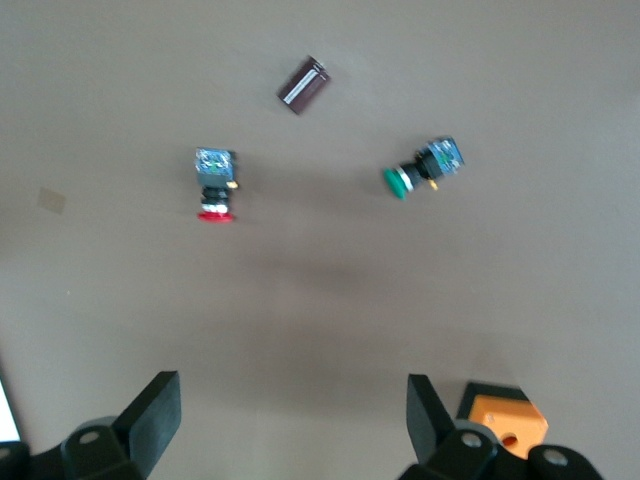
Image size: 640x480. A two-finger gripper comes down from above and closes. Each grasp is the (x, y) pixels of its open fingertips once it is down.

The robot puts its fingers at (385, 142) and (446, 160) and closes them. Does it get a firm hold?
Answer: No

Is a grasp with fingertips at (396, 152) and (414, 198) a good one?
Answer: Yes

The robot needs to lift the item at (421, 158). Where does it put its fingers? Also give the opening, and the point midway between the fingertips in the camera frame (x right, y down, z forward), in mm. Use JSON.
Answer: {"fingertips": [[409, 145], [435, 195]], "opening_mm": 64, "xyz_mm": [110, -78, 426]}

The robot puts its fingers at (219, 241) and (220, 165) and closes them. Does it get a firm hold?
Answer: No

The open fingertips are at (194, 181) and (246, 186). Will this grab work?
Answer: Yes

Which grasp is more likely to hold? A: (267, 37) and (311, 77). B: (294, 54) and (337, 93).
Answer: B

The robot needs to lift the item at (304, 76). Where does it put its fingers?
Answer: [[286, 69], [322, 105]]

